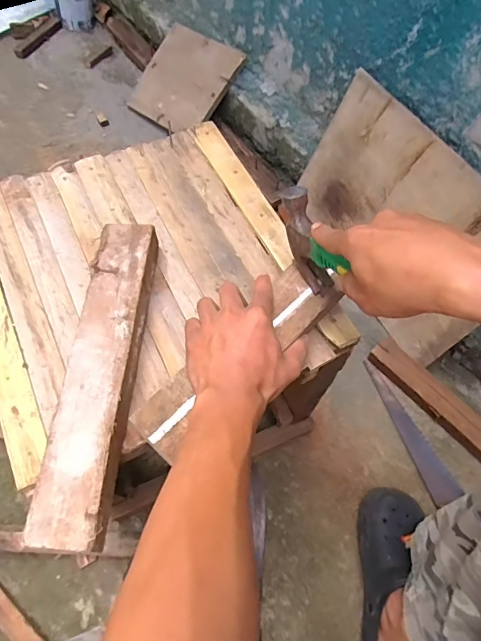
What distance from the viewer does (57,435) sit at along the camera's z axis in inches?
15.47

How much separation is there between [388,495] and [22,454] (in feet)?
1.846

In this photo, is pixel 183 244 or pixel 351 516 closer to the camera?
pixel 183 244

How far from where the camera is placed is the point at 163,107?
1131mm

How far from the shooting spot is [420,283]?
0.276 m

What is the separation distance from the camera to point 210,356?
38.4 cm

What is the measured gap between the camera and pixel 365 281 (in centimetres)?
31.1

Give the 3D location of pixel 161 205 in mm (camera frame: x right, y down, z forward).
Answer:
(-99, -145, 557)

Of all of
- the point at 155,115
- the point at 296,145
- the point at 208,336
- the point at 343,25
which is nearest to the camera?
the point at 208,336

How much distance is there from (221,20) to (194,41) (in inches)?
3.17

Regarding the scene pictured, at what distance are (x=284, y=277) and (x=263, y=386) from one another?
0.137m

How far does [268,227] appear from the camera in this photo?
0.542 meters

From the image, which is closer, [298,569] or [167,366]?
[167,366]

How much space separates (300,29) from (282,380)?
2.764 feet

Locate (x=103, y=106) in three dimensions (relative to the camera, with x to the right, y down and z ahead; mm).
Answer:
(-369, -577, 1192)

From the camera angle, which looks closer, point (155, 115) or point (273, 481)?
point (273, 481)

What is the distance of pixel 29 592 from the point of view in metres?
0.708

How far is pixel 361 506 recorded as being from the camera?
2.474 ft

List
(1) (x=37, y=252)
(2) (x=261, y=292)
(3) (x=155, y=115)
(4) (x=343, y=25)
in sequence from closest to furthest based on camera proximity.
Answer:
(2) (x=261, y=292)
(1) (x=37, y=252)
(4) (x=343, y=25)
(3) (x=155, y=115)

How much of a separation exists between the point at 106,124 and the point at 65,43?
35.5cm

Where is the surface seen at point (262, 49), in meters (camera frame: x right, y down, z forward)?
(0.051, -0.638, 1.040)

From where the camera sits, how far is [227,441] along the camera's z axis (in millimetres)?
300

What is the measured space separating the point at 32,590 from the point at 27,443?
0.443 metres
